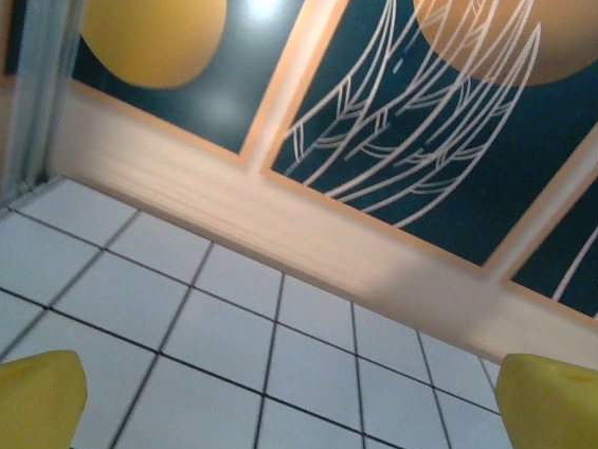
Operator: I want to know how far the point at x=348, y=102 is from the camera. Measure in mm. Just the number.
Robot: 477
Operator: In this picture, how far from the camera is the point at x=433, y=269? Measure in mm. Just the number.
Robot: 565
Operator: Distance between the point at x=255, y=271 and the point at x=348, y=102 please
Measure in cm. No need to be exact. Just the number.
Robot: 23
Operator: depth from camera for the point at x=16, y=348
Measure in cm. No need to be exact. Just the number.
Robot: 30
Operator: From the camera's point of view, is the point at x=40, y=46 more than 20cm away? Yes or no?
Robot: yes
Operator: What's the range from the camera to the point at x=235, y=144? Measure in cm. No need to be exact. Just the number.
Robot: 51
